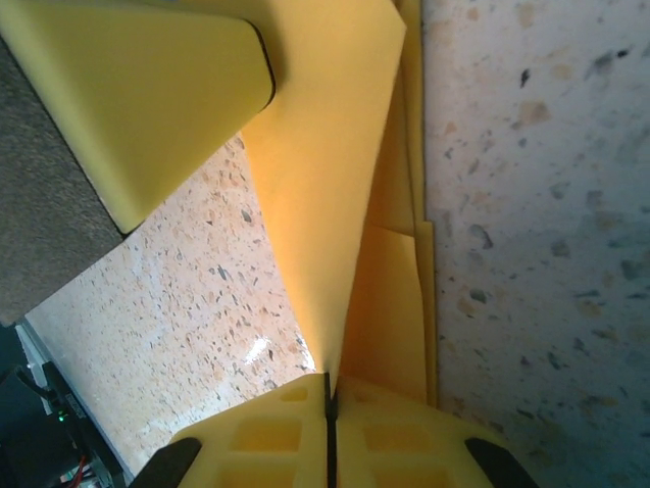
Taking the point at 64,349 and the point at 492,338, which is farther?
the point at 64,349

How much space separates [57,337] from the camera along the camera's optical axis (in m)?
0.396

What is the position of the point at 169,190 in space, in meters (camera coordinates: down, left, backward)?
(-0.009, 0.026, -0.067)

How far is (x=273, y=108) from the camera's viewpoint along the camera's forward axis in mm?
83

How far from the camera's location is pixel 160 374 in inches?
7.84

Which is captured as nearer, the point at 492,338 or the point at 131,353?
the point at 492,338

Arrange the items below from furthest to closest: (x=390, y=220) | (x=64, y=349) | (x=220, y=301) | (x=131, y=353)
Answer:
1. (x=64, y=349)
2. (x=131, y=353)
3. (x=220, y=301)
4. (x=390, y=220)

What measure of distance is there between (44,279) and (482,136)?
76mm

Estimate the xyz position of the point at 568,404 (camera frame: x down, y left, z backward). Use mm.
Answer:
(25, -38, -62)

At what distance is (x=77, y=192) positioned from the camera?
0.061 metres

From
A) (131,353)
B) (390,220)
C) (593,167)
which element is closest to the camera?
(593,167)

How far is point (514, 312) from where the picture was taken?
0.064 metres

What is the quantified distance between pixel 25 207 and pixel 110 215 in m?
0.012

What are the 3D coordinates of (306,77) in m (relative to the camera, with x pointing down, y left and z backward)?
(-0.031, 0.003, -0.075)

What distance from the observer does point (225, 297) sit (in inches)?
5.08

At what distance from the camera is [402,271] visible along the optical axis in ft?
0.243

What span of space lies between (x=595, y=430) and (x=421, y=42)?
65 millimetres

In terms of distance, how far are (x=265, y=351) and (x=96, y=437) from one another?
37.4 centimetres

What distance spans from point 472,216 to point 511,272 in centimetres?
1.1

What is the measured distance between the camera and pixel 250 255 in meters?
0.112

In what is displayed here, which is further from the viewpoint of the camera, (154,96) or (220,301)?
(220,301)

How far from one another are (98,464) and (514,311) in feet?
1.499

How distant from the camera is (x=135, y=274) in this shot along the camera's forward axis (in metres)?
0.182
